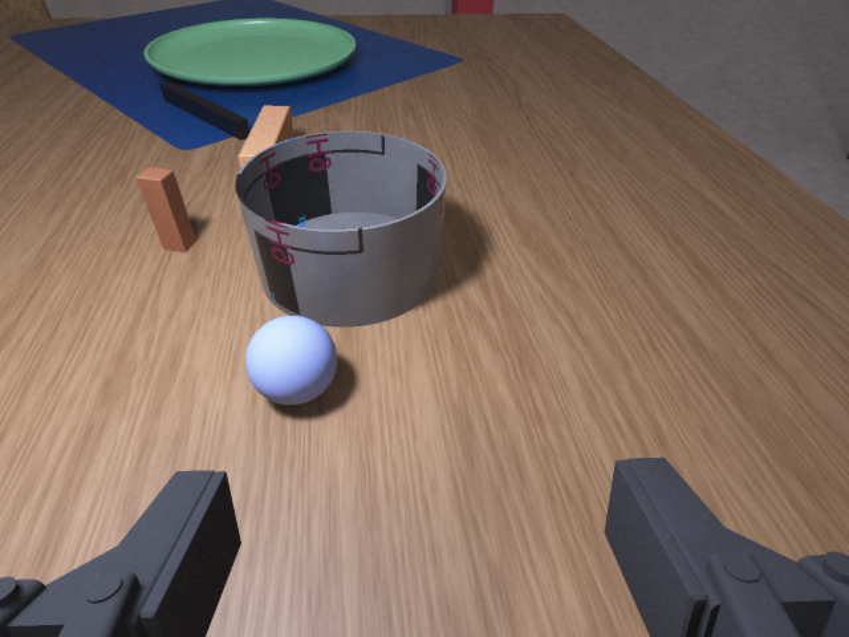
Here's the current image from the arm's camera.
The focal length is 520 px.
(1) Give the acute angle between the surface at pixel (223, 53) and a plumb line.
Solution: about 90°
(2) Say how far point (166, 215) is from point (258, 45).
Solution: about 42.0 cm
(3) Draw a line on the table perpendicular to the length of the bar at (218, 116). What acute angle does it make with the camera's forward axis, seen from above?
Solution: about 42°
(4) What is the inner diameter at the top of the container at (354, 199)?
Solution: about 10.7 cm
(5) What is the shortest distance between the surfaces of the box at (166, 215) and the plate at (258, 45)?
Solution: about 24.5 cm
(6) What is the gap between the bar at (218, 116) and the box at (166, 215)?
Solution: about 14.8 cm
